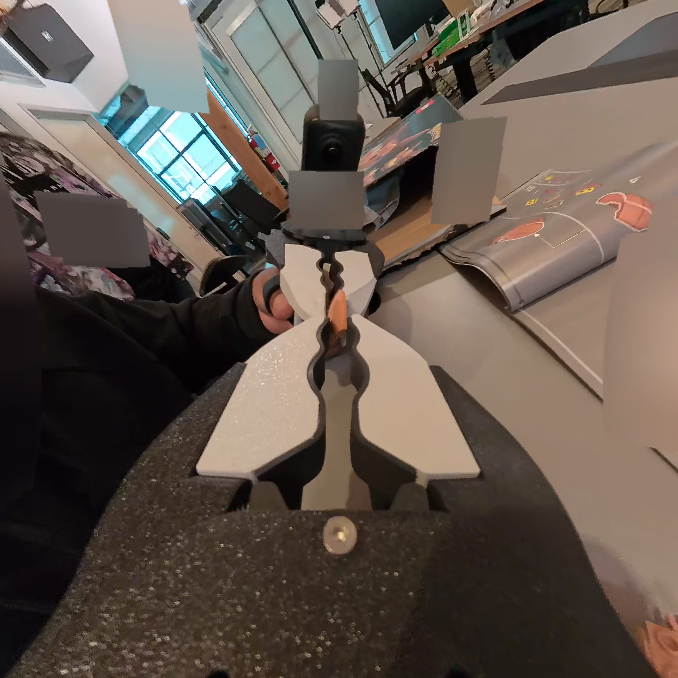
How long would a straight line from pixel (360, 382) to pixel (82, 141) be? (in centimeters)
approx 433.7 cm
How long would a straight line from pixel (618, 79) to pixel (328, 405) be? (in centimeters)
approx 49.2 cm
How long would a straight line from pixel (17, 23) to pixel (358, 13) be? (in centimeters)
approx 412.4 cm
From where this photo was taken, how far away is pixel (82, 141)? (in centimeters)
The camera is 289.9 cm from pixel (82, 141).
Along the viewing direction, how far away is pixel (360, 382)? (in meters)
It's 0.105 m away.
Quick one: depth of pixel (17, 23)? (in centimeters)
Looks like 257.0 cm.
